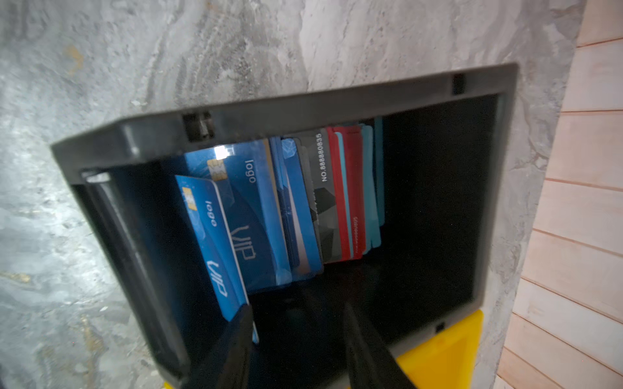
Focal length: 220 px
Question: Based on the hand-eye camera, up or down to aim at the black bin at (304, 111)?
Answer: up

